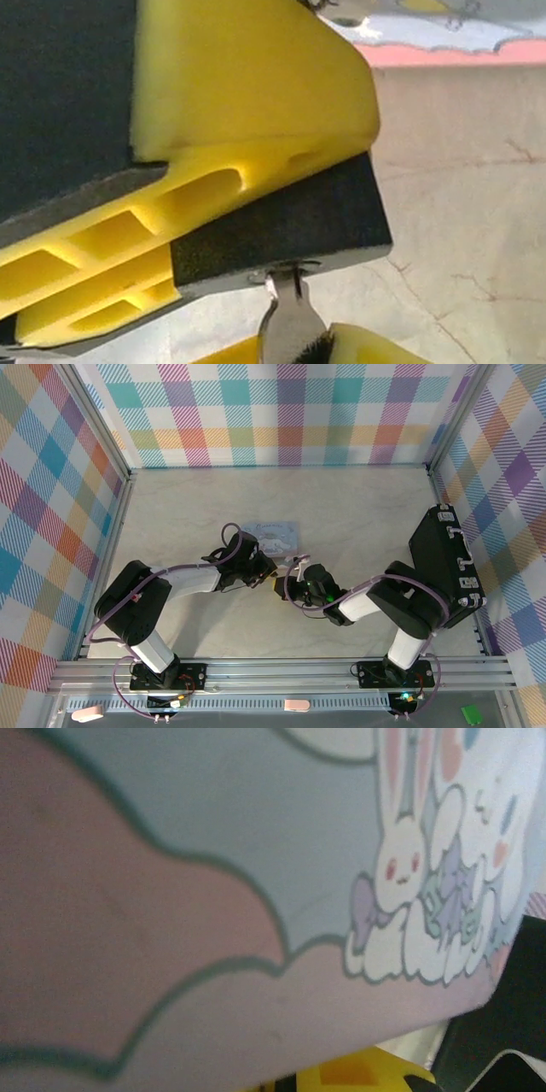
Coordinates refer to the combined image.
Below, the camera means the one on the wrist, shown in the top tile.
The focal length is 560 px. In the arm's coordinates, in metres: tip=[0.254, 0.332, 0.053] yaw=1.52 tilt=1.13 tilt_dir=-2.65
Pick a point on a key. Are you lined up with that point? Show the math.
Key: at (291, 327)
Going straight down, the gripper lands at: (304, 362)
Error right in the image ≈ 0.010 m, ignoring height (the point only appears left of the landing spot because of the viewpoint)
Error up in the image ≈ 0.005 m
Image right, in the arm's axes = (cos(yaw), sin(yaw)) = (cos(1.52), sin(1.52)) = (0.051, 0.999)
Image up, in the arm's axes = (-sin(yaw), cos(yaw)) = (-0.999, 0.051)
Move = error right × image right + error up × image up = 0.010 × (0.051, 0.999) + 0.005 × (-0.999, 0.051) = (-0.004, 0.010) m
New position = tip + move = (0.254, 0.332) + (-0.004, 0.010) = (0.250, 0.342) m
Distance to move = √((-0.004)² + 0.010²) = 0.011 m
Lined up (within 0.02 m)? 0.011 < 0.02, so yes
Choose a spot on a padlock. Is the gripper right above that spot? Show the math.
Padlock: at (317, 219)
Going straight down, the gripper lands at: (304, 362)
Error right in the image ≈ 0.018 m
Error up in the image ≈ 0.018 m
Image right, in the arm's axes = (cos(yaw), sin(yaw)) = (cos(1.52), sin(1.52)) = (0.051, 0.999)
Image up, in the arm's axes = (-sin(yaw), cos(yaw)) = (-0.999, 0.051)
Move = error right × image right + error up × image up = 0.018 × (0.051, 0.999) + 0.018 × (-0.999, 0.051) = (-0.017, 0.019) m
New position = tip + move = (0.254, 0.332) + (-0.017, 0.019) = (0.237, 0.351) m
Distance to move = √((-0.017)² + 0.019²) = 0.025 m
Lined up (within 0.02 m)? 0.025 ≥ 0.02, so no
